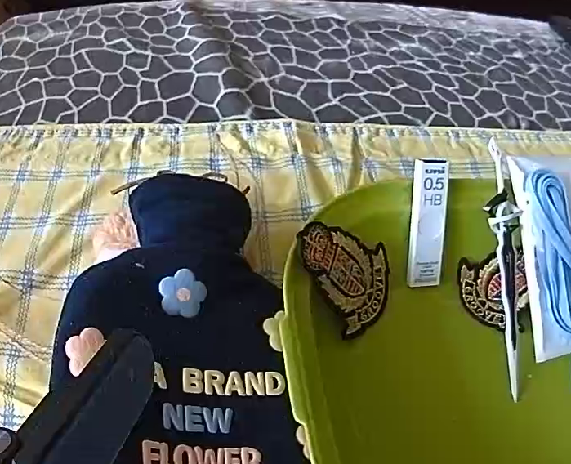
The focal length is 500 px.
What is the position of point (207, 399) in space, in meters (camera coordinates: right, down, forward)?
(-0.032, 0.066, 0.193)

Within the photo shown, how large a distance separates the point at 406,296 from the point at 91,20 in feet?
1.412

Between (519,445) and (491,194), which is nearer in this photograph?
(519,445)

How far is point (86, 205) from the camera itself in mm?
318

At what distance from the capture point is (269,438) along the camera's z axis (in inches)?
7.51

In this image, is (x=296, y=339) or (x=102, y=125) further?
(x=102, y=125)

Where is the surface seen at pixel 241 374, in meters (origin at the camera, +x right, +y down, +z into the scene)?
(-0.019, 0.059, 0.204)

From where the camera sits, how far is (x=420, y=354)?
0.870ft

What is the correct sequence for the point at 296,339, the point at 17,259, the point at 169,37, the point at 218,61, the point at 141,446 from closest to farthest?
the point at 141,446
the point at 296,339
the point at 17,259
the point at 218,61
the point at 169,37

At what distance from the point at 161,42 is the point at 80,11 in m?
0.133

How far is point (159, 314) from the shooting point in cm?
20.3

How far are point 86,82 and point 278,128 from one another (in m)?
0.183

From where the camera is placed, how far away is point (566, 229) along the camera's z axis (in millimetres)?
277

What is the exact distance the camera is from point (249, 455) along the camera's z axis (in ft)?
0.604

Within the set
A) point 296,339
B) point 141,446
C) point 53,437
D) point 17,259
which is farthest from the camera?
point 17,259

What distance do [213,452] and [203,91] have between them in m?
0.308

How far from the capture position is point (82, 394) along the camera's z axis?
0.292ft

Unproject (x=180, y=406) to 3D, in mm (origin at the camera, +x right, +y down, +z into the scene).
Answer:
(-42, 68, 187)

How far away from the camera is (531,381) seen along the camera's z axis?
255 millimetres

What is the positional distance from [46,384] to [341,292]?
0.166 metres

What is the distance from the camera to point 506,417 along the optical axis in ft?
0.790

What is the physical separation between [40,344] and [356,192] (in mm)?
197

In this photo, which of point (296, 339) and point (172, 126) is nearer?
point (296, 339)
